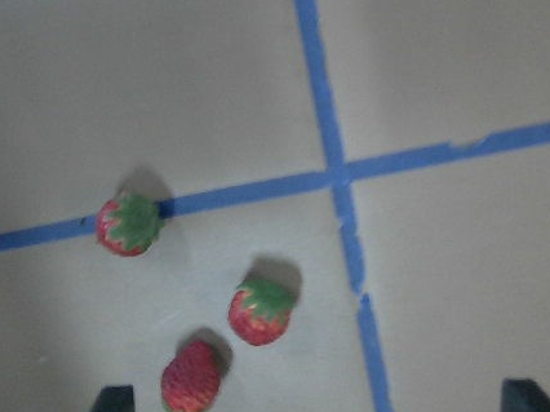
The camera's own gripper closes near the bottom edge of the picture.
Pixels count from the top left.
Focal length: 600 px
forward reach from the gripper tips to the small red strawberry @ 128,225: 13 centimetres
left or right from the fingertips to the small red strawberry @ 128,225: left
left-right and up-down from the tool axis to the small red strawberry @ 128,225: left: 8 centimetres; up: 2 centimetres
